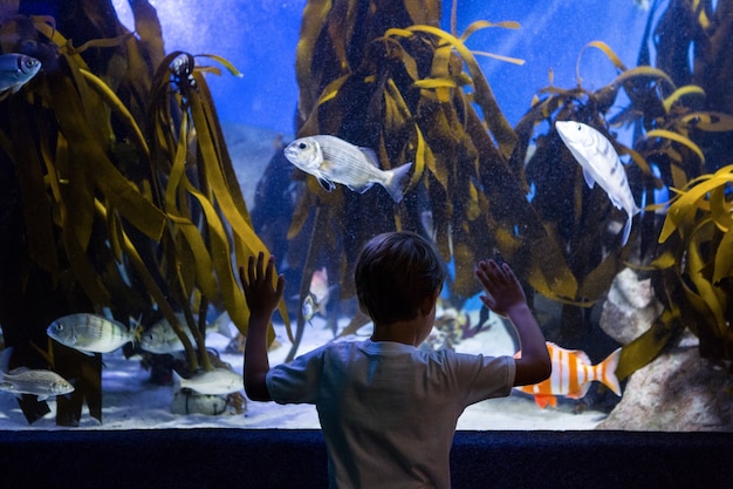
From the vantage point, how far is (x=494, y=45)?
3529 millimetres

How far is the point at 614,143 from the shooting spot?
143 inches

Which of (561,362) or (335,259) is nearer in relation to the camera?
(561,362)

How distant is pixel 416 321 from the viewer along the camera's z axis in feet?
4.67

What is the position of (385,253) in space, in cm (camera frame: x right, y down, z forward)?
(5, 2, 137)

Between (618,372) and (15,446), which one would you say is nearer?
(15,446)

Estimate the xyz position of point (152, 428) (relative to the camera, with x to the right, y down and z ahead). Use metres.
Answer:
(-1.19, 1.03, 3.01)

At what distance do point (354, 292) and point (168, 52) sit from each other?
6.69 feet

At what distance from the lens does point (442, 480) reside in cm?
139

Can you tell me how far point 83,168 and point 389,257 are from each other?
8.58 feet

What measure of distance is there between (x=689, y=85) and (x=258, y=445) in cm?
361

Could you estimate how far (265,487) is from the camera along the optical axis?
2791 millimetres

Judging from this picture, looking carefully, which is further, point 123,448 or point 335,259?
point 335,259

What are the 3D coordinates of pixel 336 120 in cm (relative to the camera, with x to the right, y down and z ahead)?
(-19, -80, 347)

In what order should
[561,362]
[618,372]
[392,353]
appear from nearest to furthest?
[392,353] → [561,362] → [618,372]

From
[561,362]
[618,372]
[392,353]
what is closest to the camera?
[392,353]

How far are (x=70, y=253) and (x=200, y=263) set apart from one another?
2.61 feet

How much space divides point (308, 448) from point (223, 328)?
125cm

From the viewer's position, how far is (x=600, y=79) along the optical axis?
362 centimetres

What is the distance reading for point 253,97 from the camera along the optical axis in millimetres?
3752

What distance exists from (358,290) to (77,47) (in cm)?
311

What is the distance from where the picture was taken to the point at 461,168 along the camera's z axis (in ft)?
11.8

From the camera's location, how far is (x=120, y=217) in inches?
135
